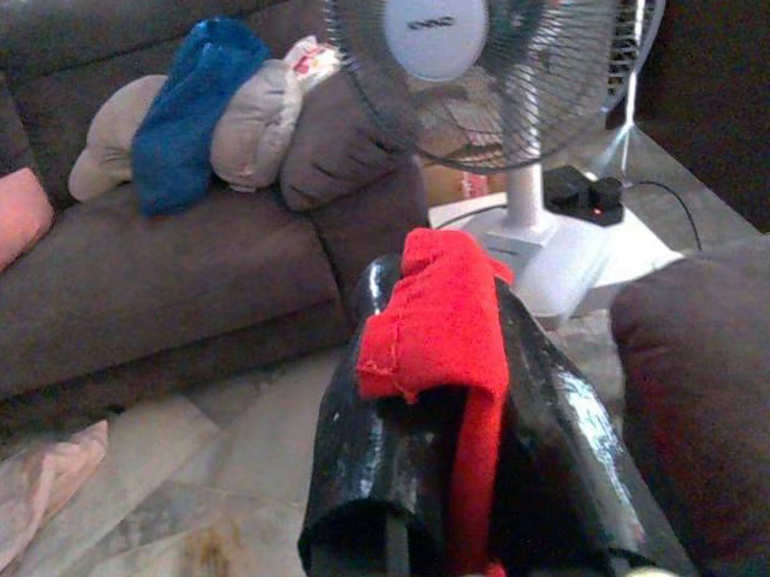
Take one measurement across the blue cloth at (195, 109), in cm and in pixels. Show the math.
Real size: about 41.5 cm
Edges: (147, 215), (236, 22)
Size in pixels = sqrt((236 - 147)^2 + (215 - 22)^2) = 213 px
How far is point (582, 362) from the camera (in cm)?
96.6
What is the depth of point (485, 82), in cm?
49.4
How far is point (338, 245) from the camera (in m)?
0.919
